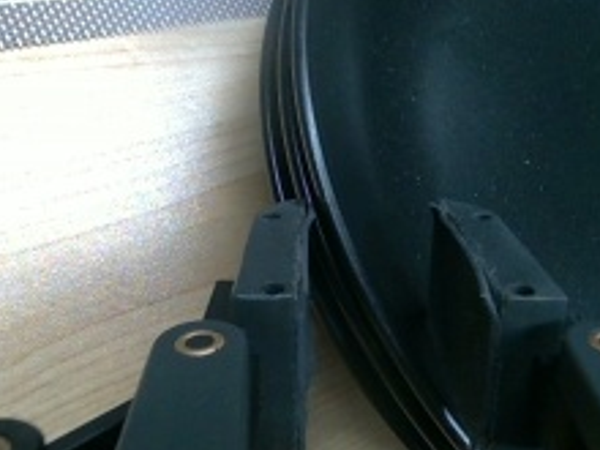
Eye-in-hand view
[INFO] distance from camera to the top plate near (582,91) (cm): 18
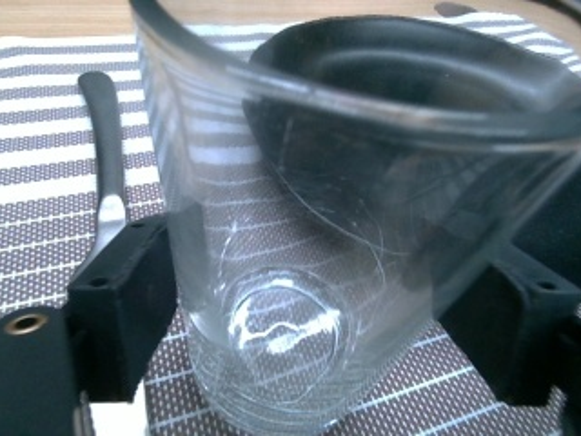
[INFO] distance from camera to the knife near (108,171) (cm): 17
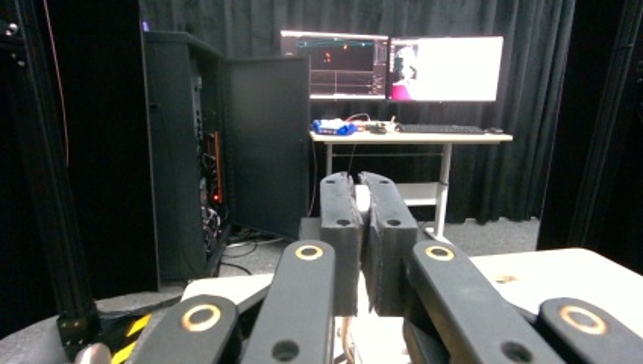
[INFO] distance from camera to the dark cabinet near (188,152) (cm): 139
